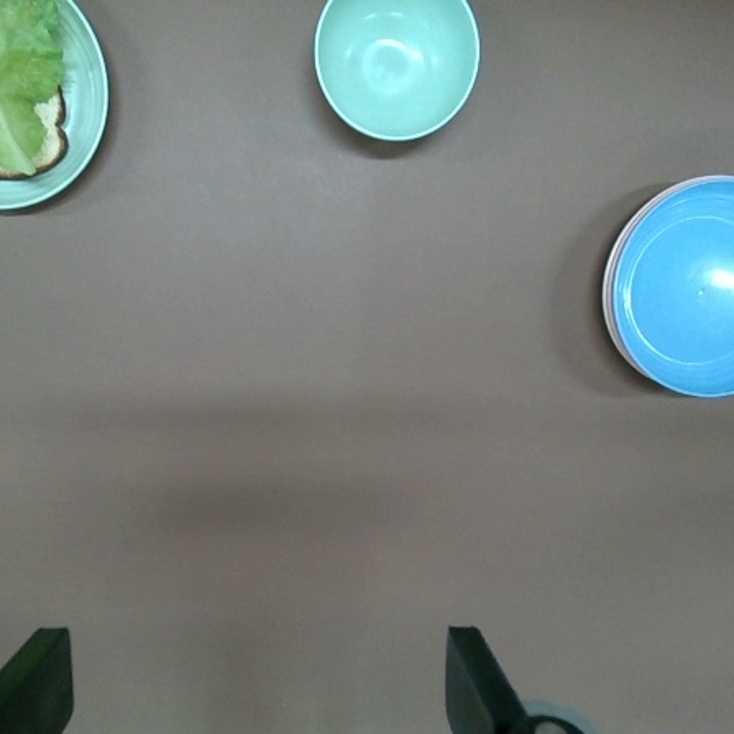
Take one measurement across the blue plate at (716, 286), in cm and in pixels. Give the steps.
Physical span ≈ 20.6 cm
Opposite edges: (711, 176), (711, 396)
Apparent span = 396 − 176 = 220 px
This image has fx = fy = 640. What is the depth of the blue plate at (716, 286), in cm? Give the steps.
Depth = focal length × physical span ÷ apparent span = 640 × 20.6 ÷ 220 = 59.9 cm
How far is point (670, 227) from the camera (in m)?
0.593
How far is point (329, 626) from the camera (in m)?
0.670
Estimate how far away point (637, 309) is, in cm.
60.7
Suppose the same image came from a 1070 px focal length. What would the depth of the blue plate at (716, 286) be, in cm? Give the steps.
Depth = focal length × physical span ÷ apparent span = 1070 × 20.6 ÷ 220 = 100.2 cm
